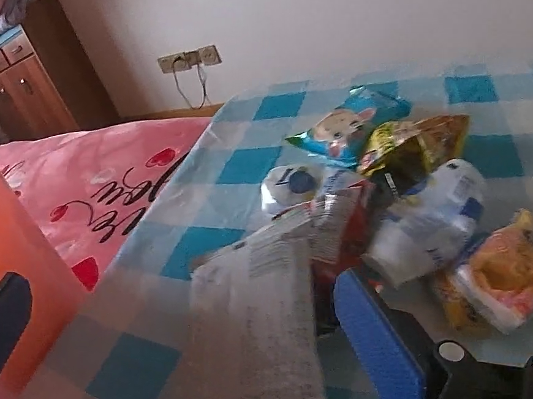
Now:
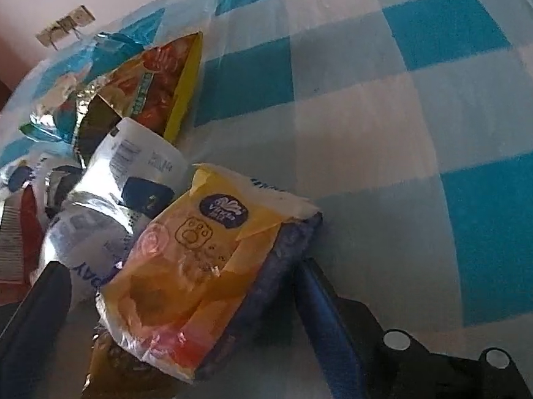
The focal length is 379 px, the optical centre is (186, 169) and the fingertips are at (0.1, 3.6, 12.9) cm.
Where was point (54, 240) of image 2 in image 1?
[406, 230]
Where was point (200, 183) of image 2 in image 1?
[525, 221]
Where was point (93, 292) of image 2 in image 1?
[436, 268]
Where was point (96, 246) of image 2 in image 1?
[444, 238]
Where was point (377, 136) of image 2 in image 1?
out of view
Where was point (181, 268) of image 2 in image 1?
[514, 263]
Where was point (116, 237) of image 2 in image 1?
[458, 235]
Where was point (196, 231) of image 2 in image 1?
[524, 245]
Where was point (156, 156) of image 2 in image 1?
[481, 189]
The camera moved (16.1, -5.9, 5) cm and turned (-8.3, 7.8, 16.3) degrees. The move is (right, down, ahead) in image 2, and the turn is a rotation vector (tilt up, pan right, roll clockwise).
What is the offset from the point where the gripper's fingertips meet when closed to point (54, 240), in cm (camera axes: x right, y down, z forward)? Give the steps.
Same point in image 1: (406, 230)
Lens distortion: too large to triangulate
Depth by eye ≈ 16.1 cm
Right of the camera ≈ -6.0 cm
Down from the camera ≈ 3.2 cm
From the fingertips = (right, down, depth) − fingertips = (-6.0, 3.2, 16.1) − (0.1, 3.6, 12.9) = (-6.1, -0.4, 3.2) cm
Between the fingers? no
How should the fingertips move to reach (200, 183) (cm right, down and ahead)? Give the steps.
Same point in image 1: (525, 221)
Lens distortion: too large to triangulate
Depth by eye ≈ 13.4 cm
Right of the camera = (x − centre x) × depth ÷ focal length = (200 − 186) × 13.4 ÷ 379 = 0.5 cm
Down from the camera = (y − centre y) × depth ÷ focal length = (183 − 169) × 13.4 ÷ 379 = 0.5 cm
From the fingertips = (right, down, depth) − fingertips = (0.5, 0.5, 13.4) − (0.1, 3.6, 12.9) = (0.4, -3.1, 0.5) cm
Between the fingers? no
